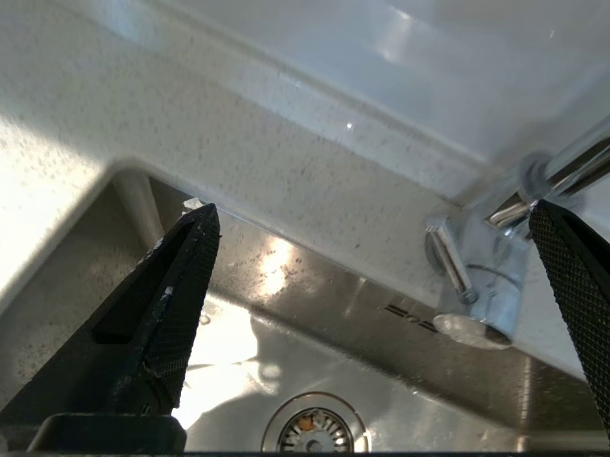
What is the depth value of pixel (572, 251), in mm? roughly 90 mm
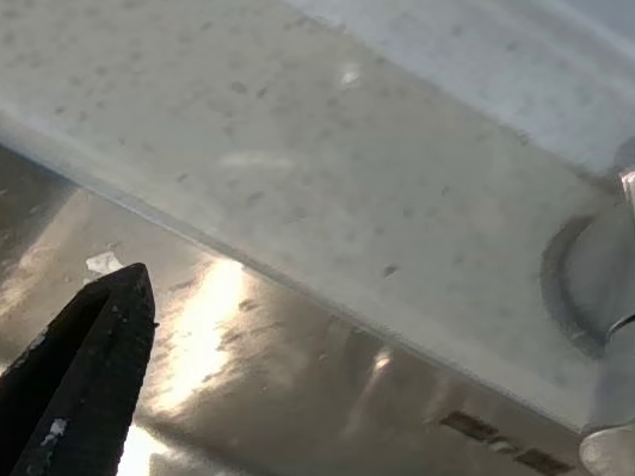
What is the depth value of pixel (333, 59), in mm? roughly 261 mm
